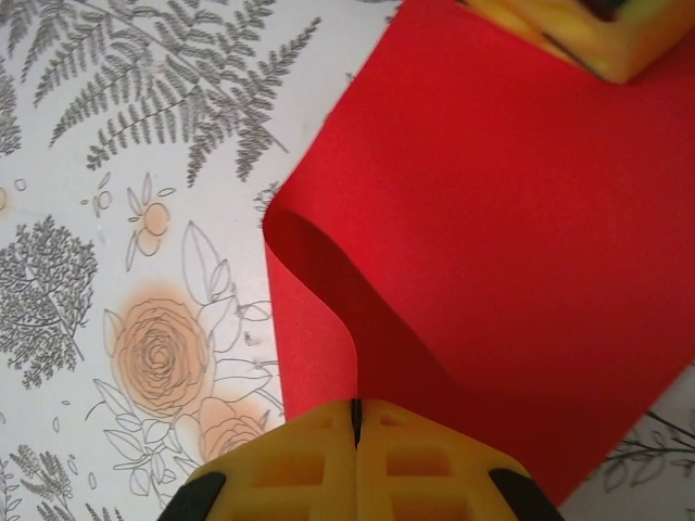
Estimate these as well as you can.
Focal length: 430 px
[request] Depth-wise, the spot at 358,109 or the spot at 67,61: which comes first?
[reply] The spot at 358,109.
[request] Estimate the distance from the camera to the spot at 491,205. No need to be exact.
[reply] 9cm.
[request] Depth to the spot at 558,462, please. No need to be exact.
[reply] 9cm.
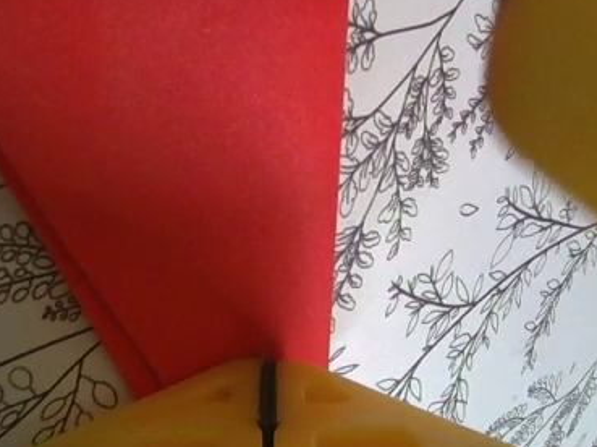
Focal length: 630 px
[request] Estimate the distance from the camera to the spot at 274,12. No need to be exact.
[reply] 8cm.
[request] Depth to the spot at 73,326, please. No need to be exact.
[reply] 7cm.
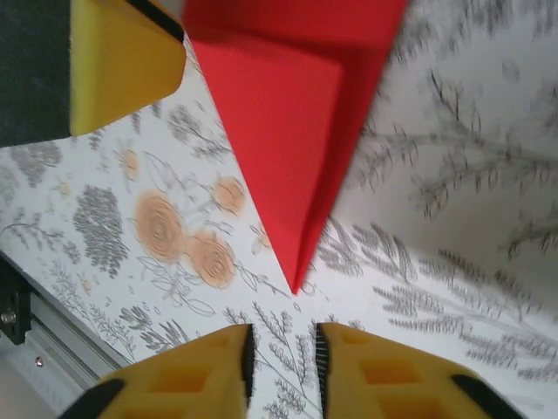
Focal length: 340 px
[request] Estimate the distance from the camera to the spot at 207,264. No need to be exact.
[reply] 18cm.
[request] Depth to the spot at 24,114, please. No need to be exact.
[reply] 8cm.
